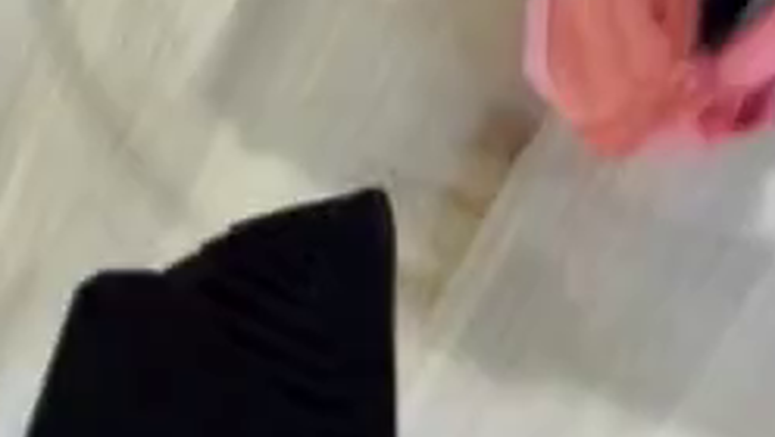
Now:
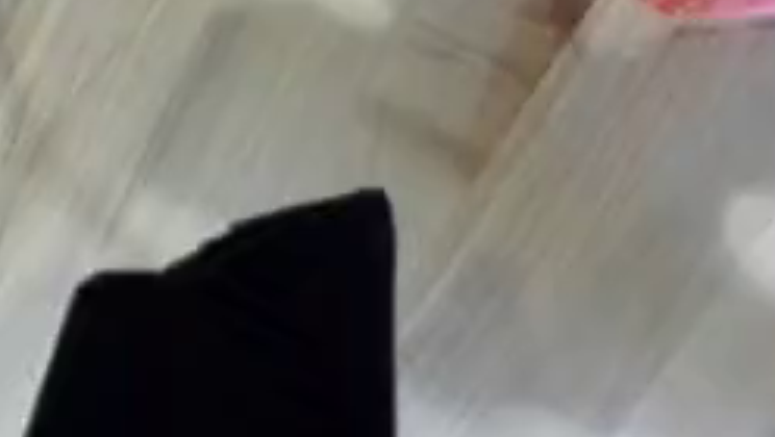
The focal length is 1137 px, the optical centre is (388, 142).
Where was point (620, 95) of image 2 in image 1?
[567, 220]
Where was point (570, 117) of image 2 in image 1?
[520, 244]
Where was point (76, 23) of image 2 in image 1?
[41, 185]
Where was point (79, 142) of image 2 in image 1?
[53, 294]
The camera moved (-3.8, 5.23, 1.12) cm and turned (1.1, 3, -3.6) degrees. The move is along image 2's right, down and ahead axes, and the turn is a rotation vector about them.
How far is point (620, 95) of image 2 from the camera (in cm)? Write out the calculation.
Match in image 1: (567, 220)
Lens distortion: small
Corrected for the turn = (567, 220) rotated by (-1.1, -3, 3.6) degrees = (501, 251)
Parallax in y = 251 − 95 = 156 px
Pixels from centre = 251 − 142 = 109 px
Depth = (focal length × move down − pixels from centre × move ahead) ÷ parallax = (1137 × 5.23 − 109 × 1.12) ÷ 156 = (5946.51 − 122.08) ÷ 156 = 5824.43 ÷ 156 = 37.3 cm
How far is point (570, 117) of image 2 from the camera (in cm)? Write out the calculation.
Match in image 1: (520, 244)
Lens distortion: small
Corrected for the turn = (520, 244) rotated by (-1.1, -3, 3.6) degrees = (453, 272)
Parallax in y = 272 − 117 = 155 px
Pixels from centre = 272 − 142 = 130 px
Depth = (focal length × move down − pixels from centre × move ahead) ÷ parallax = (1137 × 5.23 − 130 × 1.12) ÷ 155 = (5946.51 − 145.6) ÷ 155 = 5800.91 ÷ 155 = 37.4 cm
